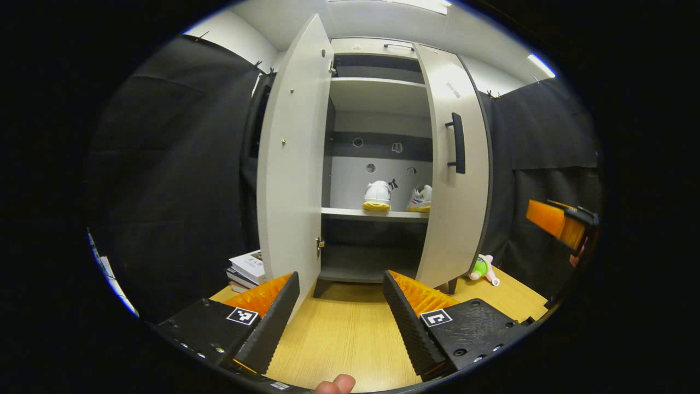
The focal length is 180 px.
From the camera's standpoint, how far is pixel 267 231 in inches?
7.43

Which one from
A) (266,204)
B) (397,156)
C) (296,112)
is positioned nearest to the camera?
(266,204)

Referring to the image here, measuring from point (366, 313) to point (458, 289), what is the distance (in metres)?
0.378

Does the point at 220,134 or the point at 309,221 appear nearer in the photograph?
the point at 309,221

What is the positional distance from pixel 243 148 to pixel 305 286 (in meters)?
0.811

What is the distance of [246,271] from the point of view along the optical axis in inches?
16.47

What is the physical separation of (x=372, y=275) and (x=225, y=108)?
104.8 cm

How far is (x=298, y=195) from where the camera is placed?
0.961 feet

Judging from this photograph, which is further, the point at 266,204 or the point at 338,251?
the point at 338,251

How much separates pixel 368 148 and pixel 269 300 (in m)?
0.670

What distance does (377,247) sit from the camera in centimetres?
70.5

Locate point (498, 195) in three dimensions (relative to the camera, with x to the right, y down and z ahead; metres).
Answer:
(0.752, -0.019, 0.641)

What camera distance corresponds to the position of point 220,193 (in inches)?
26.58

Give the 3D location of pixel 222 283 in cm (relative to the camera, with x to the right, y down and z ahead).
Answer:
(-67.5, 50.9, 64.5)

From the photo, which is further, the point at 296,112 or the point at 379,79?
the point at 379,79

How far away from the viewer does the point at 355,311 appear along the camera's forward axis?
17.26 inches

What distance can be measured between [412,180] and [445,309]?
0.673 m

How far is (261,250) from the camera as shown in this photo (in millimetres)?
192

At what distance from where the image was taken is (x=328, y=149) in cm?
55.9

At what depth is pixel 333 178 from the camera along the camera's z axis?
0.695 meters

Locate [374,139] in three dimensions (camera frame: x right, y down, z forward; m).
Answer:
(0.103, -0.274, 0.664)

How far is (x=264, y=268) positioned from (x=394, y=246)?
0.615 meters

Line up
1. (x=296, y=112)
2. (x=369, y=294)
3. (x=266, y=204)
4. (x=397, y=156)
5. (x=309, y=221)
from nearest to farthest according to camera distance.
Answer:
(x=266, y=204) < (x=296, y=112) < (x=309, y=221) < (x=369, y=294) < (x=397, y=156)
